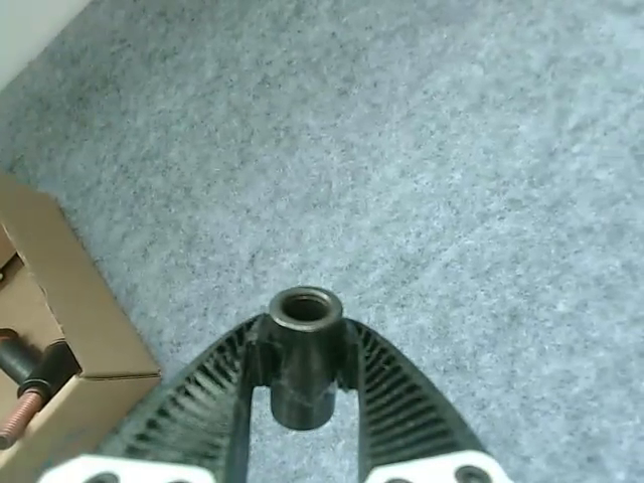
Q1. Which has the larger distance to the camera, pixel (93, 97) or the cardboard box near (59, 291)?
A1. It would be pixel (93, 97).

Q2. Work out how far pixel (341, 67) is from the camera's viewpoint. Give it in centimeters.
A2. 24.0 centimeters from the camera.

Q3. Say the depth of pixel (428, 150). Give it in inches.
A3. I'd say 8.4 inches.

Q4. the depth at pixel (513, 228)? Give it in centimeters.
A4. It's 19.1 centimeters away.

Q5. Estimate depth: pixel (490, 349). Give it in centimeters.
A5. Pixel (490, 349) sits about 18.4 centimeters away.

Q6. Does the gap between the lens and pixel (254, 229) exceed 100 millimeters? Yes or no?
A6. yes

